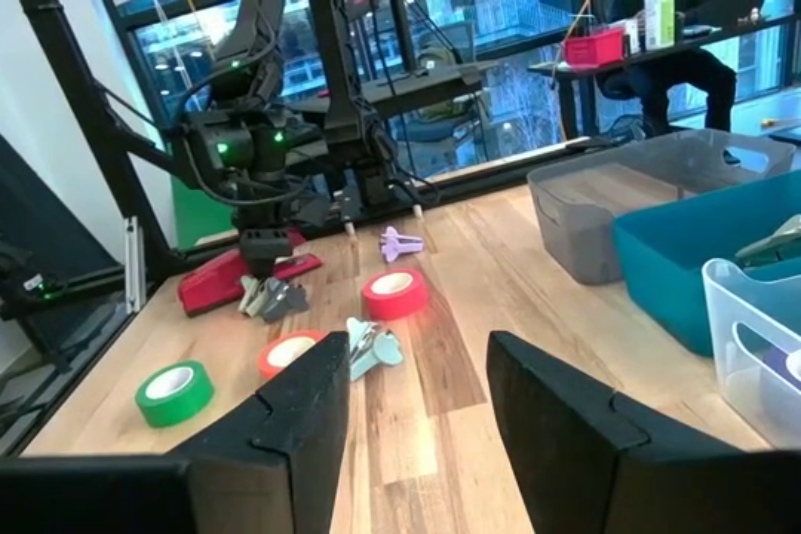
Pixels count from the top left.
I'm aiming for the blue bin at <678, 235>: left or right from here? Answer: right
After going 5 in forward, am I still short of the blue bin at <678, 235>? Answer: yes
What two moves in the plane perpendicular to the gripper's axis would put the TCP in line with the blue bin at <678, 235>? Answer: right: 9.5 in / down: 2.3 in
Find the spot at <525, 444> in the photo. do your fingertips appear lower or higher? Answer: higher
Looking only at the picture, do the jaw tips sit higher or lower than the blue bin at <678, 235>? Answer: lower
